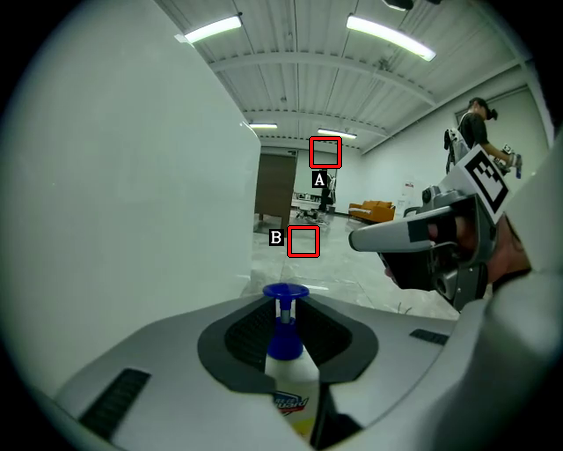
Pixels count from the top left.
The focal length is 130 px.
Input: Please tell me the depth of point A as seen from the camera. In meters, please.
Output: 4.45
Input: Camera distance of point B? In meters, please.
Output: 1.23
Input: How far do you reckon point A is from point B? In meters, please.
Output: 4.55
